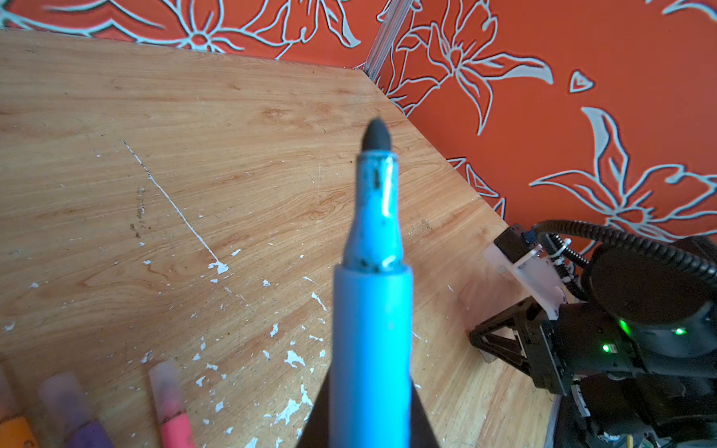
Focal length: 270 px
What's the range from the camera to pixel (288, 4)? 51.6 cm or so.
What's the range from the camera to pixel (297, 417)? 22.3 cm or so.
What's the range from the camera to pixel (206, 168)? 32.1 cm or so.
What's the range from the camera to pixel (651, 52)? 43.8 cm or so.
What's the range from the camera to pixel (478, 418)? 29.3 cm or so.
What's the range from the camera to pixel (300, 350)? 25.3 cm or so.
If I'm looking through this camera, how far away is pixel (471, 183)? 70.2 cm from the camera.
